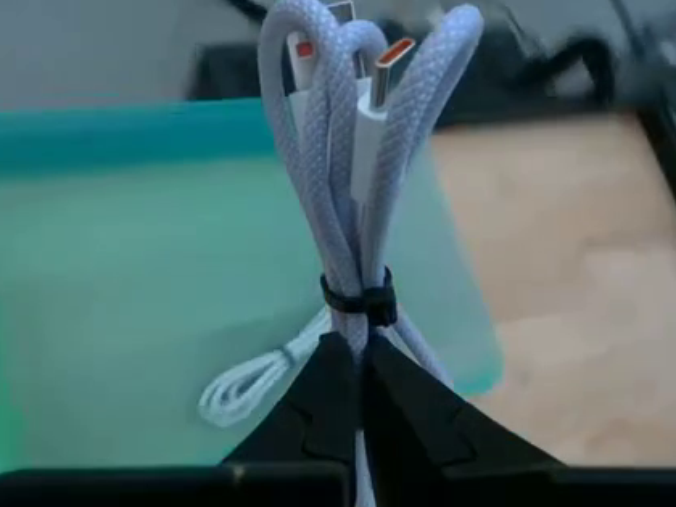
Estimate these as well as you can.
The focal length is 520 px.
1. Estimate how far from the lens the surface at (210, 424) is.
28.0cm.
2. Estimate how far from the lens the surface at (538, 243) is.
43.9cm.
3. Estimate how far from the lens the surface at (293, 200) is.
34.7cm.
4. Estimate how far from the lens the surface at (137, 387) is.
26.9cm.
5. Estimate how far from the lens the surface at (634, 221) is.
50.4cm.
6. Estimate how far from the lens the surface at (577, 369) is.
41.6cm.
